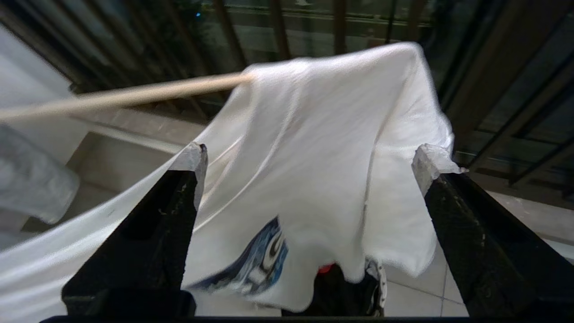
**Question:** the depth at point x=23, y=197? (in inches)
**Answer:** Point x=23, y=197 sits about 35 inches away.

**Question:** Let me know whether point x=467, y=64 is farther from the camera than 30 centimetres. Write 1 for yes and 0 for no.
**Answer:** 1

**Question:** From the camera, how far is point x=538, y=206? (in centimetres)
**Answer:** It's roughly 83 centimetres from the lens.

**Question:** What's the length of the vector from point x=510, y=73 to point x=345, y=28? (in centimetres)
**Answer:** That's roughly 32 centimetres.

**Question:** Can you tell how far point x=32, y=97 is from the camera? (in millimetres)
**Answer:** It's about 1215 millimetres away.

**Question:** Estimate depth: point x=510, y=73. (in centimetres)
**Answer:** 53 centimetres from the camera.

